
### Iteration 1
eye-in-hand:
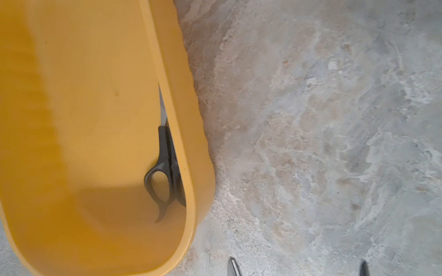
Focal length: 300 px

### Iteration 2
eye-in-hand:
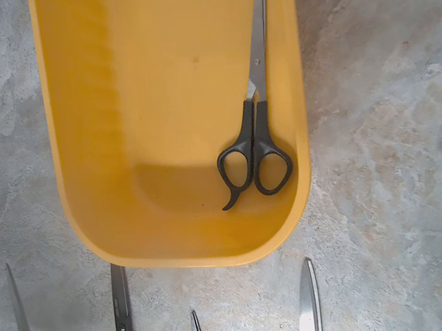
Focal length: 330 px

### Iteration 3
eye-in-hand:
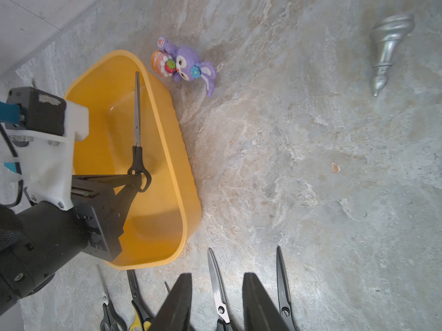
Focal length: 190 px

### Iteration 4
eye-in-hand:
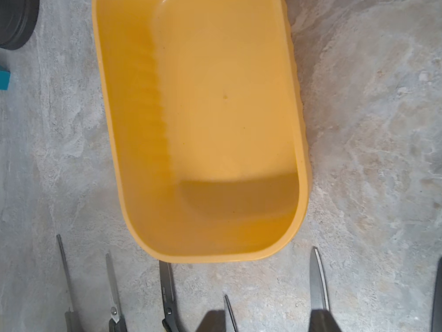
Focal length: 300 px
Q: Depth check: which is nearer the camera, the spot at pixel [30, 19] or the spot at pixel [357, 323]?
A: spot at pixel [357, 323]
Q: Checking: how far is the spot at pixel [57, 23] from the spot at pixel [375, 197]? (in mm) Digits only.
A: 425
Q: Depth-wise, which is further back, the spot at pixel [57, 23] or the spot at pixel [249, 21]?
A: spot at pixel [57, 23]
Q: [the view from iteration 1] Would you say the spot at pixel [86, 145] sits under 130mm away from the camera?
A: Nope
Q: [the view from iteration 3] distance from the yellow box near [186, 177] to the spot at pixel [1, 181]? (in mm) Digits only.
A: 603
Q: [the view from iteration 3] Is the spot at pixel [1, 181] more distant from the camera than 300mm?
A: Yep
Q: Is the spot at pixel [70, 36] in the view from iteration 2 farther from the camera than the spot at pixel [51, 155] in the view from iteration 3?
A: Yep
